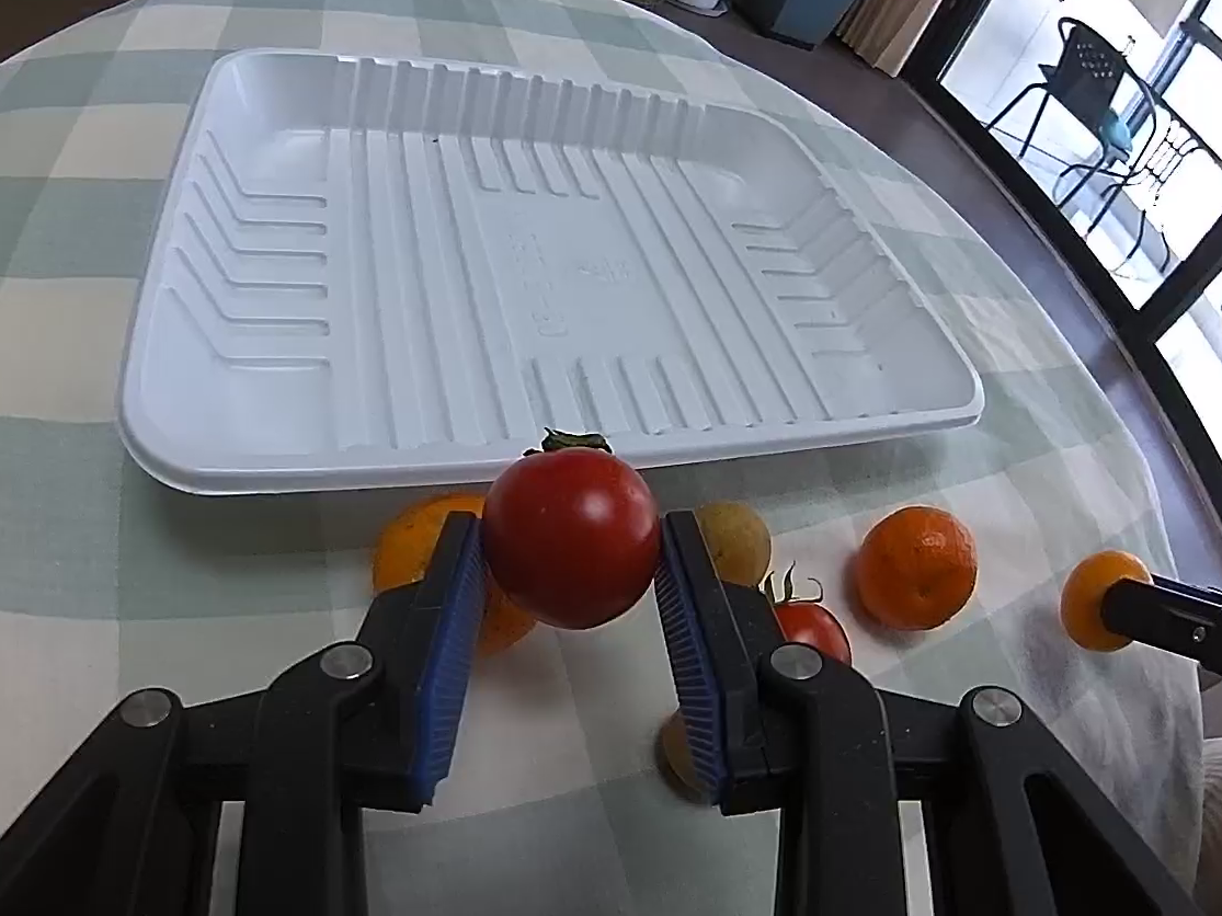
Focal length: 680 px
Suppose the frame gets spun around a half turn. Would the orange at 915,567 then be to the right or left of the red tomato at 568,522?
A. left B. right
A
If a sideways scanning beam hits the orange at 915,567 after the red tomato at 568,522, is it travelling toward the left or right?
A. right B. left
A
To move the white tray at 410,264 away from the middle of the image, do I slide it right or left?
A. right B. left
B
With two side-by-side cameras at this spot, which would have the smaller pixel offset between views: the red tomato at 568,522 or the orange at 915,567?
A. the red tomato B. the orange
B
